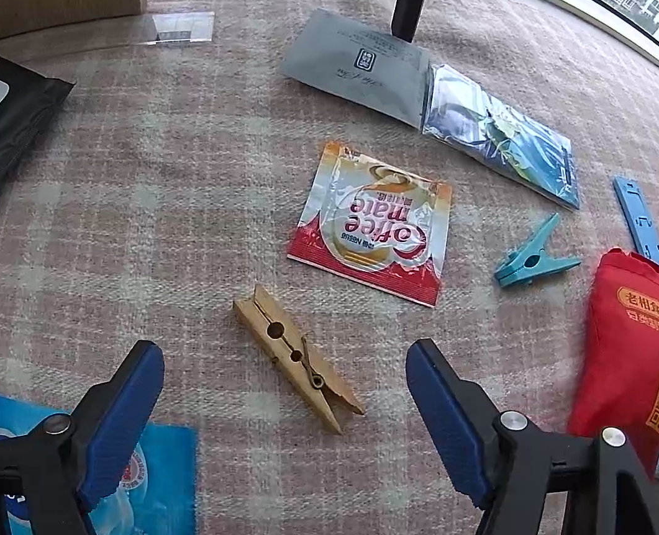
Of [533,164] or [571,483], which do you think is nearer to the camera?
[571,483]

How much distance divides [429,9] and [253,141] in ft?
0.596

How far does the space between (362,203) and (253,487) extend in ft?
0.391

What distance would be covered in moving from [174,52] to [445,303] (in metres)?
0.184

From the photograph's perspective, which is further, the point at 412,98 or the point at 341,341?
the point at 412,98

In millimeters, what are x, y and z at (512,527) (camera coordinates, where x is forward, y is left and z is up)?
(49, -33, -45)

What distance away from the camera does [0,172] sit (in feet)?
0.397

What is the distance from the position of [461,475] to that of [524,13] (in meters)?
0.376

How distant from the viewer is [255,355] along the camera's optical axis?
0.436ft

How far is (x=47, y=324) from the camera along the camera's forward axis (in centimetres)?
11.7

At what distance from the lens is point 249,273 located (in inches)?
5.57

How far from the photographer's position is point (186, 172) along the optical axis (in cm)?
14.8

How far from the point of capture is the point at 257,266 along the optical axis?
14.3 cm

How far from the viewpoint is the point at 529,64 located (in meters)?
0.231

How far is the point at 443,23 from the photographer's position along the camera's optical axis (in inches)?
8.69

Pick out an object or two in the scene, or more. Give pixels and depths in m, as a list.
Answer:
- wooden peg (297, 359): 0.128 m

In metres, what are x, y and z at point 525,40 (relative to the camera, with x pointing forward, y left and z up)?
(0.243, -0.168, 0.180)

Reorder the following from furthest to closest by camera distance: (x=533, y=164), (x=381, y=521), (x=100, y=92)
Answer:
(x=533, y=164)
(x=100, y=92)
(x=381, y=521)
